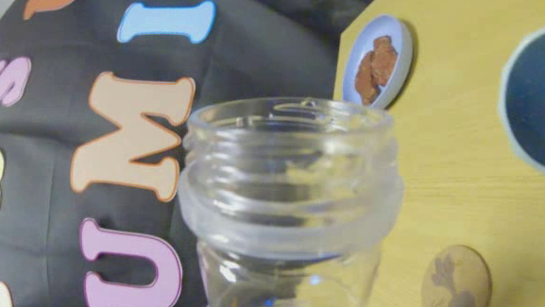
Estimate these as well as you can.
real distance the spot at pixel 244,21 to the spot at pixel 64,137 - 23.8 inches
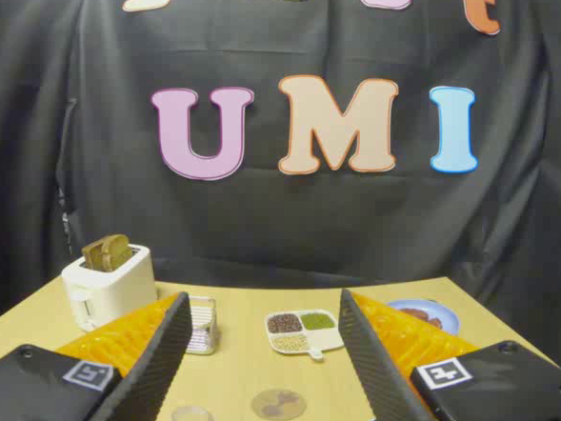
real distance the spot at pixel 276,403 to the spot at pixel 236,141 - 28.5 inches
